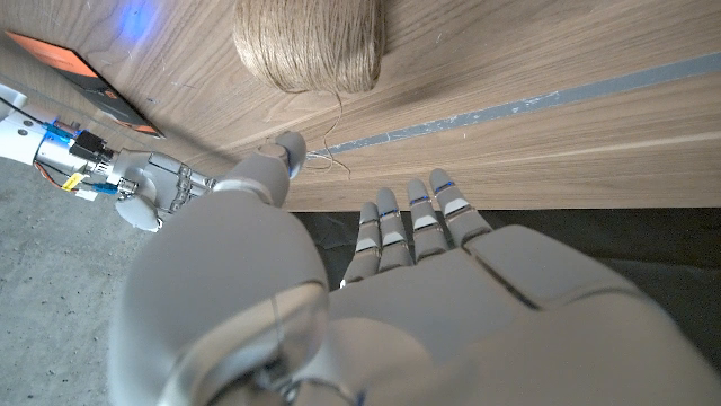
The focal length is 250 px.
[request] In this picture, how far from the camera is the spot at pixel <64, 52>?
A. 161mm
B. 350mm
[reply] B.
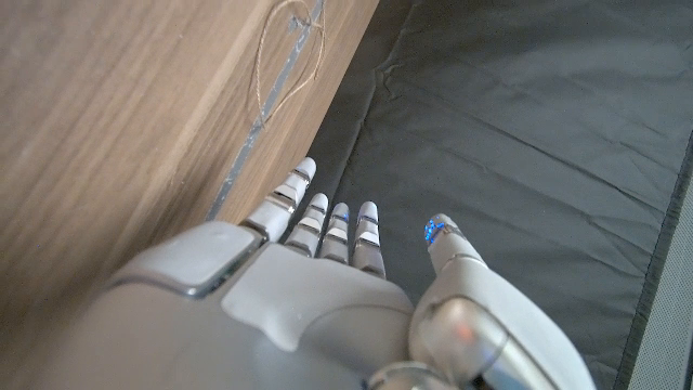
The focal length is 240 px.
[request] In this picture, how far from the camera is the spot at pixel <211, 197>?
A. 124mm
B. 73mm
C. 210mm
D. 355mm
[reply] C.
